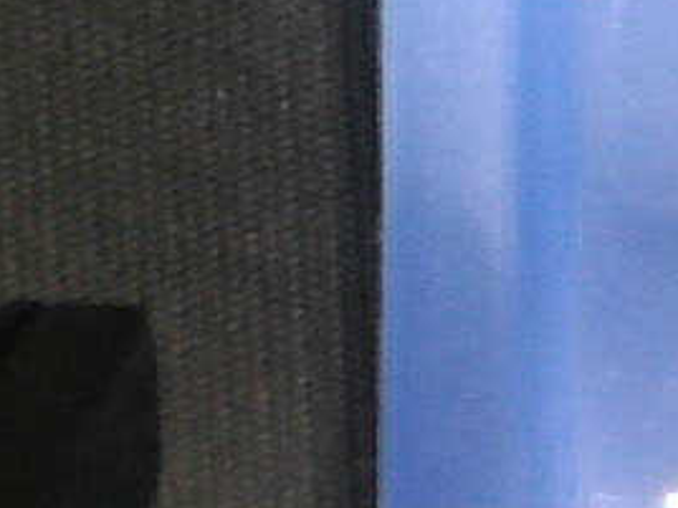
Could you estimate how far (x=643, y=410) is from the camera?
0.605ft

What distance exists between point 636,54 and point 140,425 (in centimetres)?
10.4

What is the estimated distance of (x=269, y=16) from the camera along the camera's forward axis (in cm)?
18.6

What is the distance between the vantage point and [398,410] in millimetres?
162

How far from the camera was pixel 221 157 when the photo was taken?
0.19 meters

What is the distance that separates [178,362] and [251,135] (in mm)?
35

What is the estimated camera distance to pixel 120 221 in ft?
0.62

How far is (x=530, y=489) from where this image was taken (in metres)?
0.17

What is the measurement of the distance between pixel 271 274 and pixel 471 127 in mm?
44

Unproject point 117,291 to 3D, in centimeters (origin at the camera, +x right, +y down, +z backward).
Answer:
(-3.2, 0.5, -18.9)

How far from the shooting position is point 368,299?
0.19 m

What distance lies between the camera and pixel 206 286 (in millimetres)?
188

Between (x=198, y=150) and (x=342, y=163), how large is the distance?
0.071 ft

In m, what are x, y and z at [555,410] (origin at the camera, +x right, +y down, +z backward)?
(0.032, 0.023, -0.184)

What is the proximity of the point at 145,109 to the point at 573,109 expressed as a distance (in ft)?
0.21

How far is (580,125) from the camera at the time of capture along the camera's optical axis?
0.18m

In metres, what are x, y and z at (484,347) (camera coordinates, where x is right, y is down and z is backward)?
(0.019, 0.012, -0.161)

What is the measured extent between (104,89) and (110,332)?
0.286 feet
